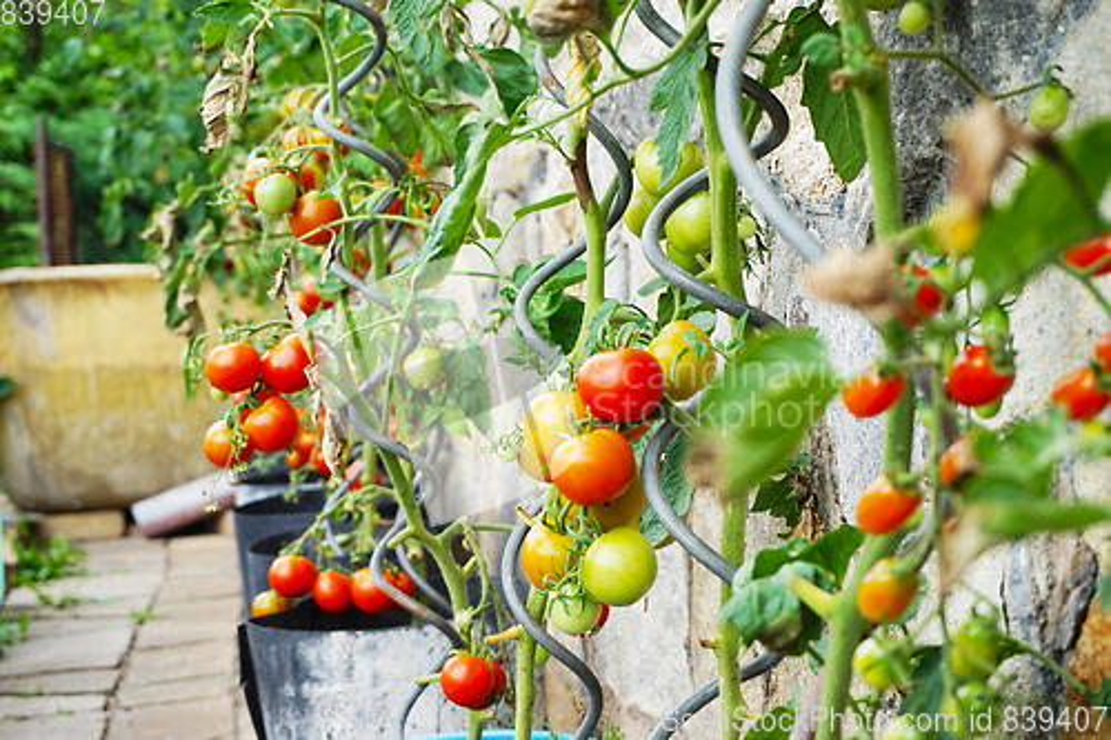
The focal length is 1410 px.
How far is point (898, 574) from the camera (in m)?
0.799
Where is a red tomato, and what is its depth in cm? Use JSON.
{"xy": [594, 467], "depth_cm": 102.1}
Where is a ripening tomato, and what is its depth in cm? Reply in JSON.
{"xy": [547, 430], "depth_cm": 112.5}
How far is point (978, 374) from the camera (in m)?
0.781
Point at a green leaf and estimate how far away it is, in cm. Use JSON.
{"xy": [456, 203], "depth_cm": 95.4}
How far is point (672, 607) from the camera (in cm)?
165.2
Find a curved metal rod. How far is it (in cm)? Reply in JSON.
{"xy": [581, 243], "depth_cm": 120.2}
